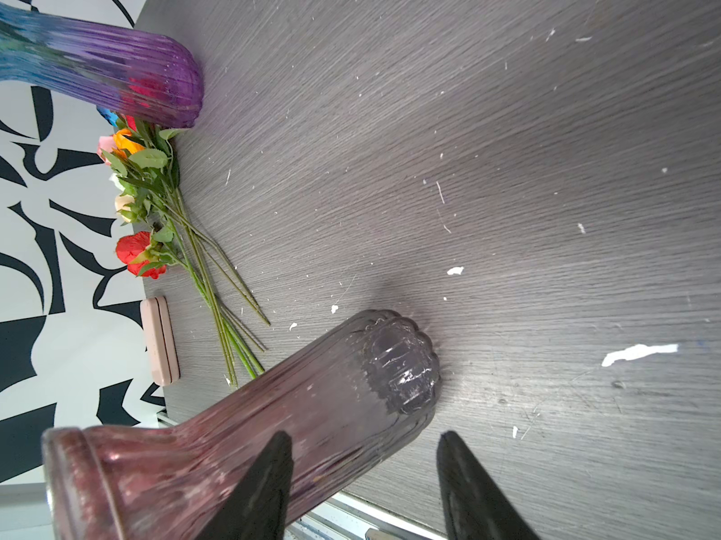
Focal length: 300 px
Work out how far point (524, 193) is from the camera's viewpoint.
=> 0.191 metres
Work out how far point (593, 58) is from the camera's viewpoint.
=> 0.161 metres
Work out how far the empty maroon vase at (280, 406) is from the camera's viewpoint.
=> 0.177 metres
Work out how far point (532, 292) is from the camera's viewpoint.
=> 0.195 metres
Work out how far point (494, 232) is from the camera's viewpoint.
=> 0.206 metres
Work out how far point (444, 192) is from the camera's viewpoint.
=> 0.227 metres
